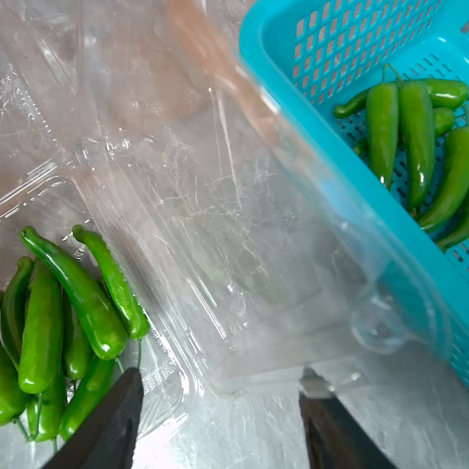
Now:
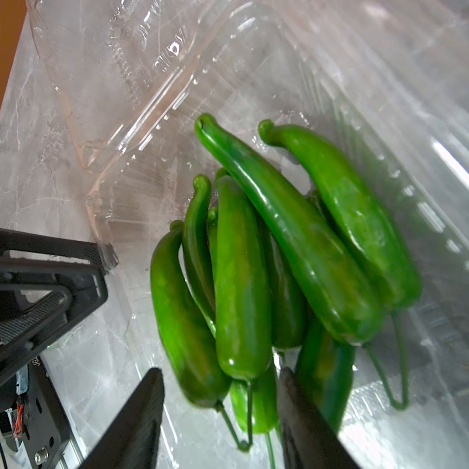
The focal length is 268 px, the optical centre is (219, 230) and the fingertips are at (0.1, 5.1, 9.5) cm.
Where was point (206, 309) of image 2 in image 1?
[13, 354]
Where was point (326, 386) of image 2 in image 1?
[92, 389]
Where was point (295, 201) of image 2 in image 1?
[85, 280]
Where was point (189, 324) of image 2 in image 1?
out of view
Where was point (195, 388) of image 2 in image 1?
out of view
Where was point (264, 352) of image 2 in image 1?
[53, 371]
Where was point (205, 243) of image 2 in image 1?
[19, 309]
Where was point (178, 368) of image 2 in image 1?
out of view
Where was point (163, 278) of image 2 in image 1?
out of view
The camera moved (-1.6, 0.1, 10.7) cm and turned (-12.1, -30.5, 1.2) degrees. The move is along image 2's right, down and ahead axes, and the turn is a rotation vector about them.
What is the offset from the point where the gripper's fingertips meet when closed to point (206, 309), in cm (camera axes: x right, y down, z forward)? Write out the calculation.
Match in image 1: (13, 354)
Lens distortion: small, but non-square pixels can throw off triangulation
Estimated depth ~ 12.0 cm
Right of the camera ~ -0.6 cm
Down from the camera ~ 3.3 cm
From the fingertips = (right, down, depth) - fingertips = (-0.6, 3.3, 12.0) - (0.1, 5.1, 9.5) = (-0.7, -1.8, 2.5) cm
Between the fingers? no
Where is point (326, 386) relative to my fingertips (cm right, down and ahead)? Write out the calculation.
Match in image 1: (92, 389)
Lens distortion: small
Corrected for the turn = (92, 389) rotated by (12.1, 30.5, -1.2) degrees = (250, 310)
Parallax in x = 250 - 326 = -76 px
Pixels from centre = 250 - 219 = 31 px
Depth = (focal length * move right - pixels from centre * move ahead) / parallax = (268 * (-1.6) - 31 * 10.7) / (-76) = (-428.8 - 331.7) / (-76) = -760.5 / (-76) = 10.0 cm
Right of the camera ~ 4.0 cm
Down from the camera ~ 5.4 cm
From the fingertips = (right, down, depth) - fingertips = (4.0, 5.4, 10.0) - (0.1, 5.1, 9.5) = (3.9, 0.3, 0.5) cm
Between the fingers? maybe
